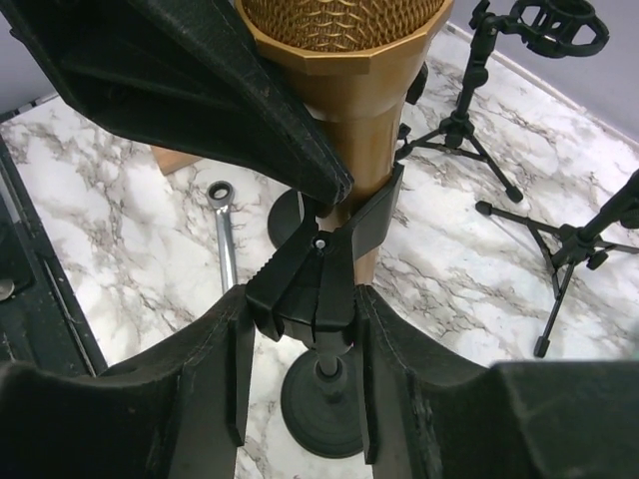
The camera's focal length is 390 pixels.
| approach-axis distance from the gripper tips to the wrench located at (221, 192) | 31.6cm |
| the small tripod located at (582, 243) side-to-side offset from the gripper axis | Right by 26.7cm |
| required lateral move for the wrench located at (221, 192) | Left |
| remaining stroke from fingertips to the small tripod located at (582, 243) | 16.4cm |
